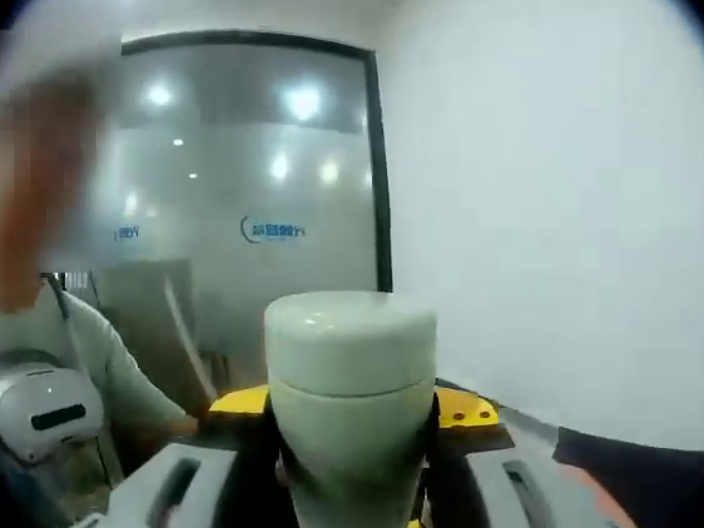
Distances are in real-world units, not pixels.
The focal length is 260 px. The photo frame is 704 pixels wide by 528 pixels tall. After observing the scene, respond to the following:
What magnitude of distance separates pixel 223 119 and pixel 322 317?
1.095 metres

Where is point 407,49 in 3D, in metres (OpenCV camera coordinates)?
(0.232, -0.922, 0.837)

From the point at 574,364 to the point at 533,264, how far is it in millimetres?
242

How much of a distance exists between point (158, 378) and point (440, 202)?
117.8cm

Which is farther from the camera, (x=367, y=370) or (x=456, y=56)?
(x=456, y=56)

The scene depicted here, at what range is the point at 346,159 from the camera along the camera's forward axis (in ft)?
3.387

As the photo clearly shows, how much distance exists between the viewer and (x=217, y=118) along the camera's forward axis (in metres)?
0.835

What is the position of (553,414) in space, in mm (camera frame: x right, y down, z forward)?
(441, 332, 383)

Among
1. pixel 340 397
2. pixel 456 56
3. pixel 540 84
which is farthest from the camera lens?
pixel 456 56

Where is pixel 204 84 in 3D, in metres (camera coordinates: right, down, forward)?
(-0.632, -0.769, 0.805)

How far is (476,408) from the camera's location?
79mm

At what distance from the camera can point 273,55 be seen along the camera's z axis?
3.003 ft

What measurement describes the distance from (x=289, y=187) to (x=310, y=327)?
954mm

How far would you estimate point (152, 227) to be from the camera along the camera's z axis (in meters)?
0.747

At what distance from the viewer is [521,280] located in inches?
20.12

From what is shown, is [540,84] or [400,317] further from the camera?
[540,84]

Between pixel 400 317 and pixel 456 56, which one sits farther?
pixel 456 56

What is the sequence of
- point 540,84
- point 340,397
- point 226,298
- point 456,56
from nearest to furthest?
point 340,397
point 540,84
point 456,56
point 226,298

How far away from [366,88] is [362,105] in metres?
0.124

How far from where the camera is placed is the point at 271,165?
92.0 cm

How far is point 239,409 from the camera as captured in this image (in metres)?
0.079

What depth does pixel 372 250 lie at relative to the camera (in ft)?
3.486

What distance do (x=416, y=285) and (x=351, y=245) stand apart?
0.301 metres
